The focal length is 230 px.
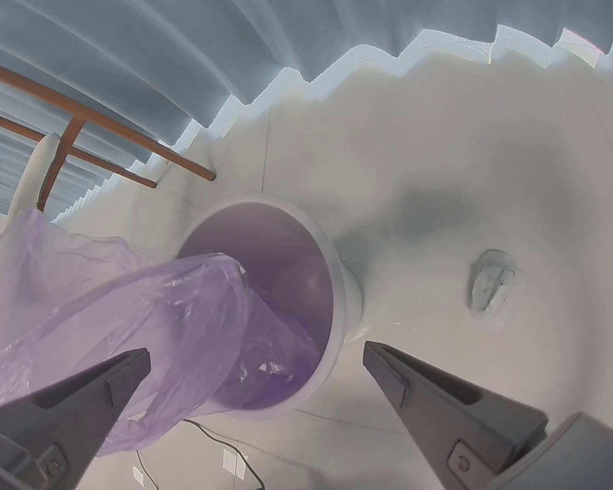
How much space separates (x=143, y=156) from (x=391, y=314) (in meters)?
1.070

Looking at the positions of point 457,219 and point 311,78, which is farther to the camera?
point 311,78

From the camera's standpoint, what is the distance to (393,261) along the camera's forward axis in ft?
1.289

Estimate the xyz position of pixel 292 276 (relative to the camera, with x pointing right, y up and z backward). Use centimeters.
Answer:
(-2.7, -6.1, -45.1)

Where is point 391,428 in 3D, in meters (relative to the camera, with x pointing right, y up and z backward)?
(0.151, -0.294, -0.318)

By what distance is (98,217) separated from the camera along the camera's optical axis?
952 millimetres

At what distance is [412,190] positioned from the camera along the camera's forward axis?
1.324ft

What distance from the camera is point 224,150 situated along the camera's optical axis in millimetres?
637

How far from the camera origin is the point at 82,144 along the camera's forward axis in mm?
623

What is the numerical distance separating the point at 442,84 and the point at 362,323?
51.2 centimetres

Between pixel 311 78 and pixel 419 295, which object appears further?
pixel 311 78

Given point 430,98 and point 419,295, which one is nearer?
point 419,295

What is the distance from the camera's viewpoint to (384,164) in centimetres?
43.5

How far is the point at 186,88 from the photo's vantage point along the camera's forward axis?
1.708 feet

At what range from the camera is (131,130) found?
38.0cm

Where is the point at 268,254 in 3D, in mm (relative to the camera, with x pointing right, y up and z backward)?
(-61, -16, -370)

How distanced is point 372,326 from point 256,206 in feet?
0.922

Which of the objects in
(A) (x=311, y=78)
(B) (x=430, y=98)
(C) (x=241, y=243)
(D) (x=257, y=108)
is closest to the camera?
(C) (x=241, y=243)

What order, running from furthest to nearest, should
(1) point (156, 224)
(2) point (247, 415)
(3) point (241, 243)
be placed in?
(1) point (156, 224)
(3) point (241, 243)
(2) point (247, 415)

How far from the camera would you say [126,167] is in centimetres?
86.3

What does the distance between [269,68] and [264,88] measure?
60 millimetres

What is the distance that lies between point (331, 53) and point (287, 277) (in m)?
0.543

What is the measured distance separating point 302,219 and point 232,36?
53.4cm
